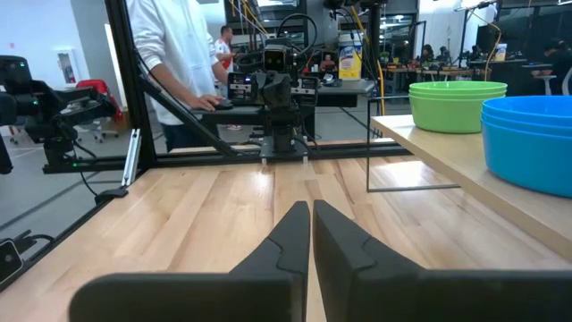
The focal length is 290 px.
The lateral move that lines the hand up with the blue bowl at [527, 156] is 0.17 m to the right.
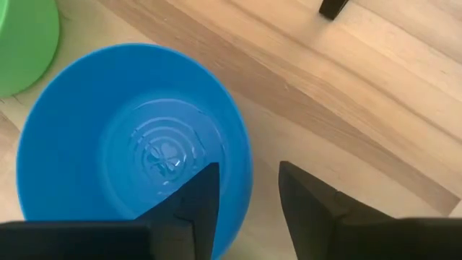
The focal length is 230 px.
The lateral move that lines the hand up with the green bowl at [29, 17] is 0.13 m to the left.
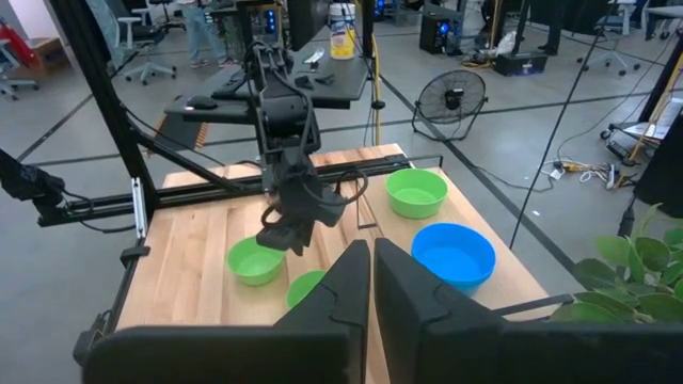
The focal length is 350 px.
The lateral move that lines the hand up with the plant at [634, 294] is 0.21 m to the right.
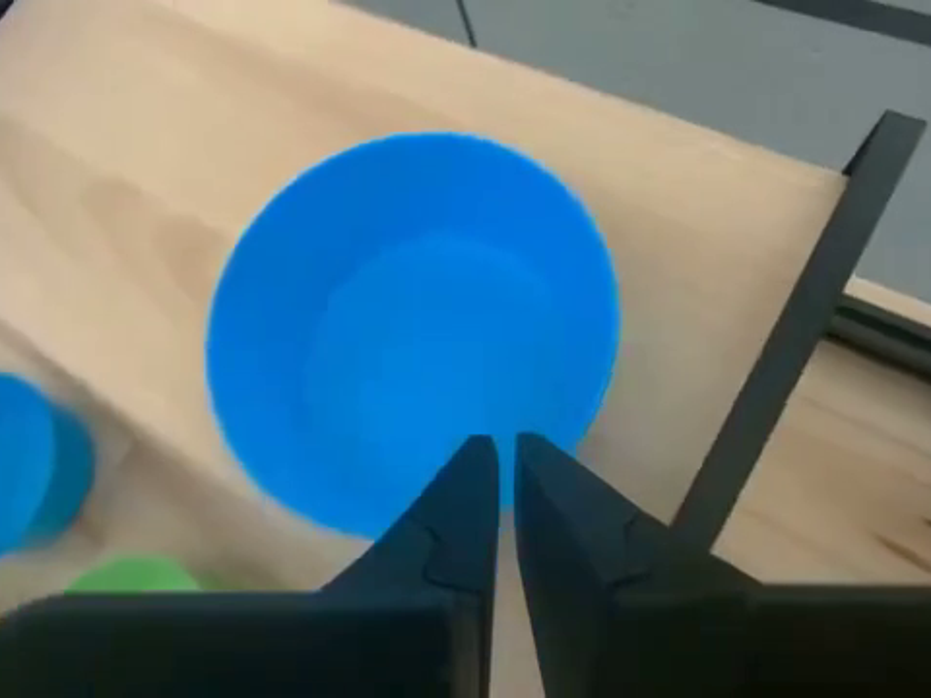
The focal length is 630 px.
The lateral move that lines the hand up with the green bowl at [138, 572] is 0.18 m to the left.
